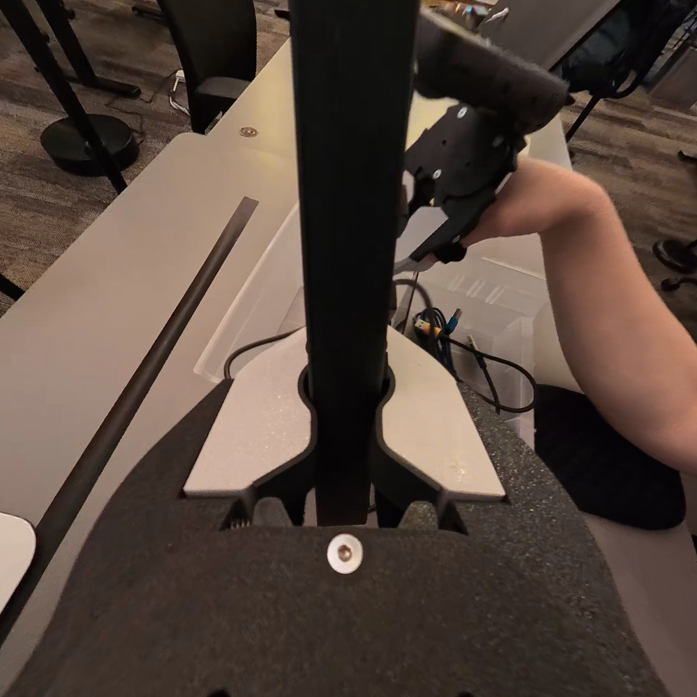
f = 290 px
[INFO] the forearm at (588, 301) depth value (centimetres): 26.4
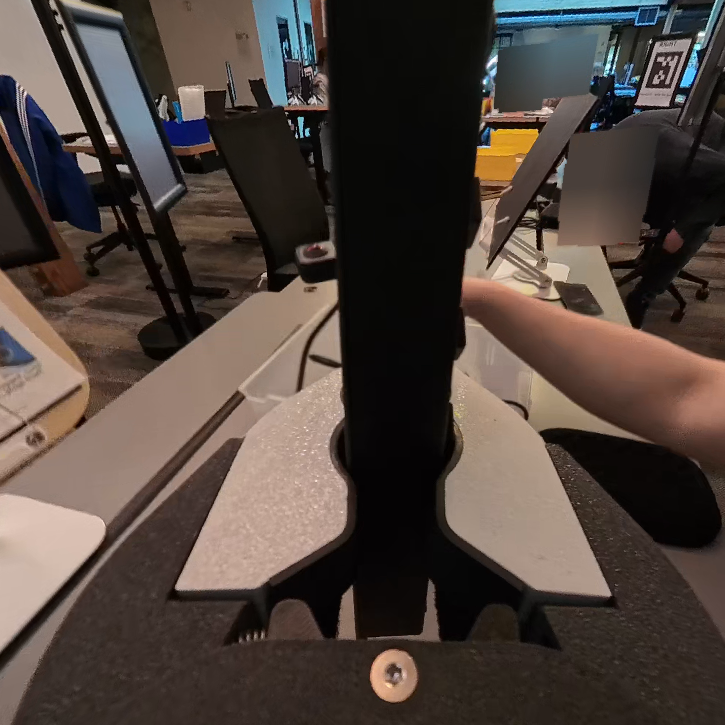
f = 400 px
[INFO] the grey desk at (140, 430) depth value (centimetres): 53.4
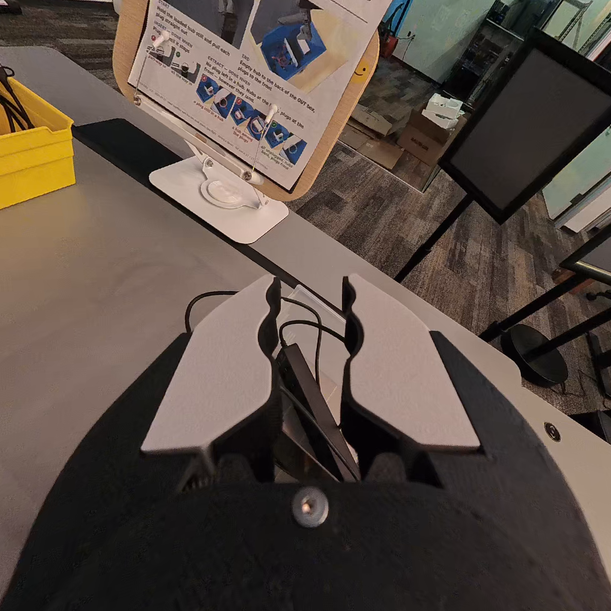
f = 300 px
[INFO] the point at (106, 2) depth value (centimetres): 259.8
